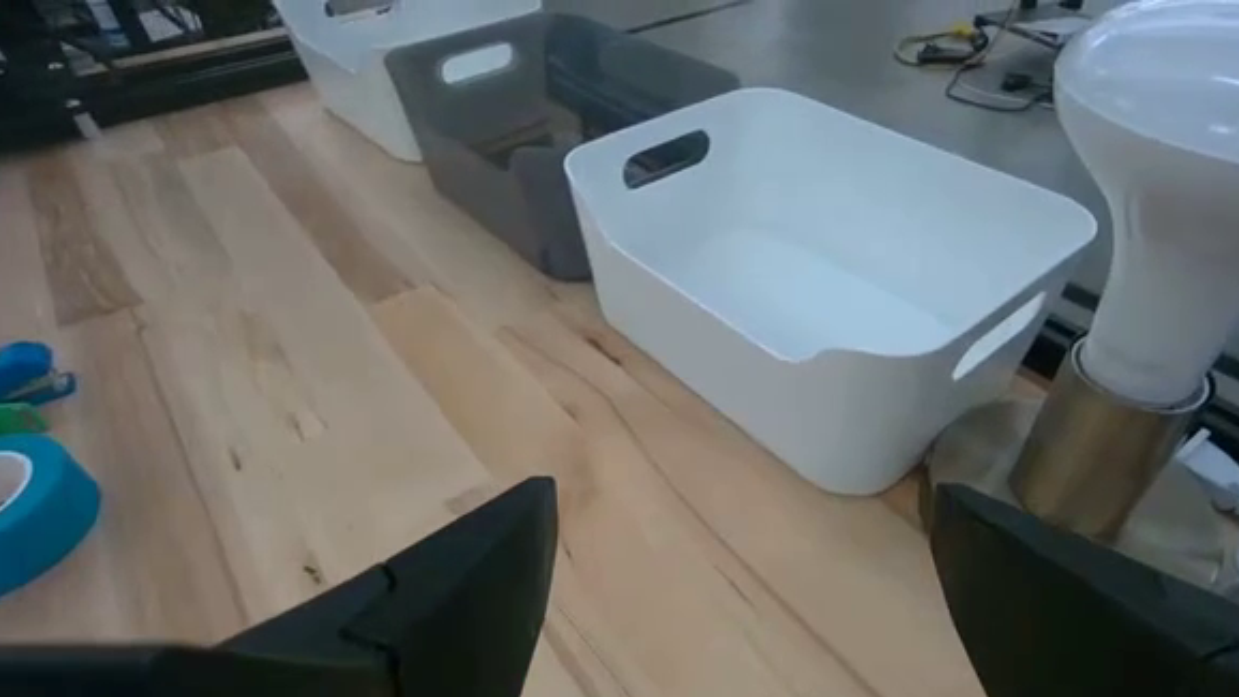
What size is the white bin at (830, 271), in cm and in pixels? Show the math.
True span ≈ 21.3 cm
Opposite edges: (597, 139), (1009, 381)
Span in pixels = √((1009 − 597)² + (381 − 139)²) = 478 px
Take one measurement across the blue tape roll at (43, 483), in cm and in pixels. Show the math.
True span ≈ 5.1 cm
Opposite edges: (47, 438), (47, 569)
Span in pixels = 569 − 438 = 131 px
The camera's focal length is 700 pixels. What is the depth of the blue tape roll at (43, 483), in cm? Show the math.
Distance = focal length × true span ÷ span in pixels = 700 × 5.1 ÷ 131 = 27.3 cm
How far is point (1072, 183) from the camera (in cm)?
223.2
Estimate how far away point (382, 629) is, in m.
0.062
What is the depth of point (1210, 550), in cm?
23.7
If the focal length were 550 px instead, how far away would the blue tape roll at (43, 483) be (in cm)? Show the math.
Distance = focal length × true span ÷ span in pixels = 550 × 5.1 ÷ 131 = 21.4 cm
